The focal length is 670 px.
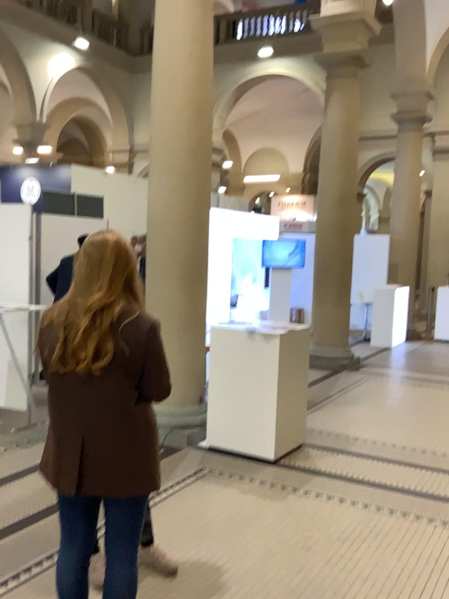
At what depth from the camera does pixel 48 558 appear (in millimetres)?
3394

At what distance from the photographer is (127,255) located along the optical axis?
2.36 m

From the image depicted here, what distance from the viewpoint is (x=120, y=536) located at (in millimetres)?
2374

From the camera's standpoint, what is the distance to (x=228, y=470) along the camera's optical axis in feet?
15.9

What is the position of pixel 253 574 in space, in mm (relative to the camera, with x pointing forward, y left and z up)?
(3335, -144, -1367)

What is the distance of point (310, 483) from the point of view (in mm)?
4654

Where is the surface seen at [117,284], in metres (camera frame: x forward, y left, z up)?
(2.32, 0.37, 0.05)

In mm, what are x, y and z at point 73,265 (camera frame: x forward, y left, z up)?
(2365, 533, 120)

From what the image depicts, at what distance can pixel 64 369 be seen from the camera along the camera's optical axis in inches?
90.0

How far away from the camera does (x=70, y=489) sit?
2317 millimetres

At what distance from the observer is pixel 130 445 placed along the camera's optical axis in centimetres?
232

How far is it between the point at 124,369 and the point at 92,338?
5.9 inches

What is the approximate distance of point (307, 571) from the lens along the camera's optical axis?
11.1 ft
